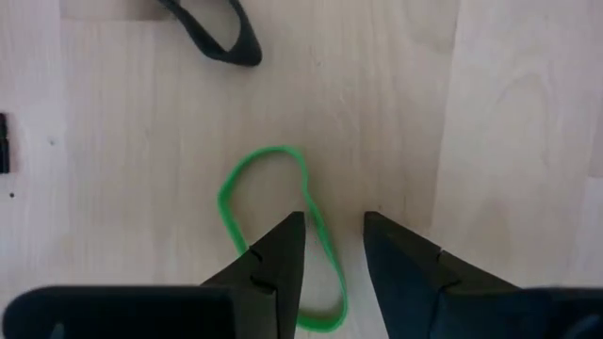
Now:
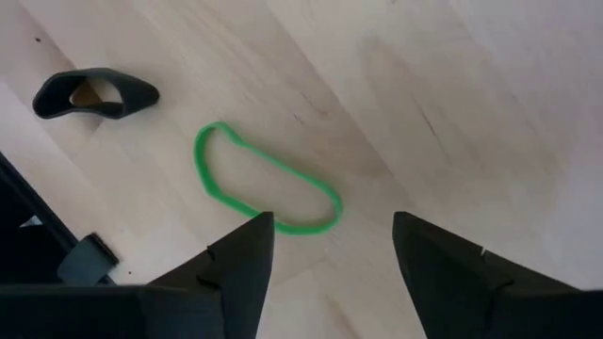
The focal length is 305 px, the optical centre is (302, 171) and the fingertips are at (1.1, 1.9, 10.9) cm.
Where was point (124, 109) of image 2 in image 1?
[223, 56]
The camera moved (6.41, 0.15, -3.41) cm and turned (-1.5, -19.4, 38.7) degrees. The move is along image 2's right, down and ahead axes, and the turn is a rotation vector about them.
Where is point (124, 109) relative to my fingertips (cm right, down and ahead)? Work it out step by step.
Same point in image 1: (223, 56)
Lens distortion: small
With the camera's turn undone = (223, 56) rotated by (1.5, 19.4, -38.7) degrees = (267, 93)
Shift in x = 267 - 124 = 143 px
Pixels from centre = 267 - 302 = -35 px
Depth = (focal length * move right - pixels from centre * move ahead) / shift = (305 * 6.41 - (-35) * (-3.41)) / 143 = (1955.05 - 119.35) / 143 = 1835.7 / 143 = 12.8 cm
Right of the camera = (x - centre x) * depth / focal length = (124 - 302) * 12.8 / 305 = -7.5 cm
Down from the camera = (y - centre y) * depth / focal length = (109 - 171) * 12.8 / 305 = -2.6 cm
From the fingertips = (right, down, depth) - fingertips = (-7.5, -2.6, 12.8) - (1.1, 1.9, 10.9) = (-8.6, -4.5, 1.9) cm
If I closed now, would that point be between the fingertips? no
